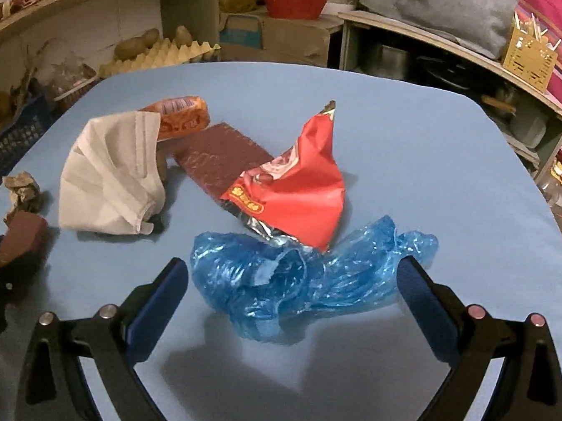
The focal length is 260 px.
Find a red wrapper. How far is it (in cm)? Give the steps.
Location: (295, 192)
Edges: (271, 227), (334, 103)
Span in pixels = √((334 - 271)² + (227 - 103)²) = 139 px
Physical span ≈ 8.4 cm
Distance from the camera = focal length · physical span / span in pixels = 260 · 8.4 / 139 = 15.7 cm
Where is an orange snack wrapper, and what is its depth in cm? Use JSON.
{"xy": [185, 116], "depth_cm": 21.2}
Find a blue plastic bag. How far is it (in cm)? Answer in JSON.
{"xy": [254, 280], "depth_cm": 10.9}
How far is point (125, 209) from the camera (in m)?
0.143
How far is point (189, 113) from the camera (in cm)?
21.4
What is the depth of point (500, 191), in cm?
20.7
